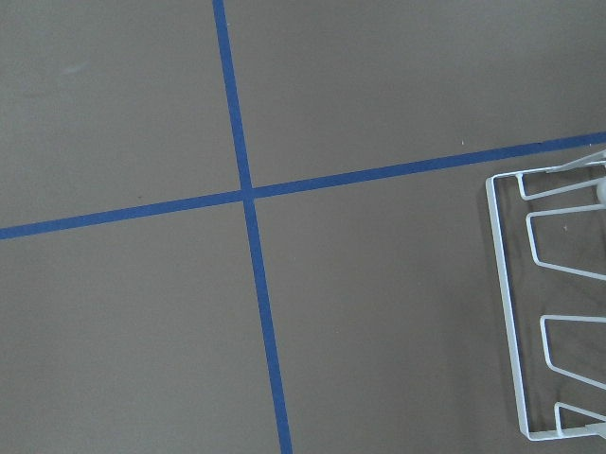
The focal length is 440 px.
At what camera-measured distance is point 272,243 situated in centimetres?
39.9

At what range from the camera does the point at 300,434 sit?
390 millimetres

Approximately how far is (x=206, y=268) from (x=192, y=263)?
14mm

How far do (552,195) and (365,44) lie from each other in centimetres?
21.7

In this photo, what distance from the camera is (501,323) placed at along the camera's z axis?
38.9cm

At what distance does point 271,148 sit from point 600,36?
1.051 feet

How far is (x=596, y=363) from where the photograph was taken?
0.385 m

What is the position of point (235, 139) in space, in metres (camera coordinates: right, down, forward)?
(-0.062, -0.082, 0.405)

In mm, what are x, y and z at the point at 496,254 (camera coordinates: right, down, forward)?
(173, 23, 392)

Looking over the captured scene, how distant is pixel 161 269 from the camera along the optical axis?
40.1 centimetres

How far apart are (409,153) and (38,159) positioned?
1.129ft

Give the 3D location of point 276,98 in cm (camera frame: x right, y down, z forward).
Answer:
(-2.4, -12.0, 40.6)

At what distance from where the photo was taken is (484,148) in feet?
1.308

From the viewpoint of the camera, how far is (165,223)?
15.88 inches

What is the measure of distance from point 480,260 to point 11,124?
0.451m

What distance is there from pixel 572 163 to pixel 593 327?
0.148m

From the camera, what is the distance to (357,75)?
0.405 meters

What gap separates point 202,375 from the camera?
0.396m
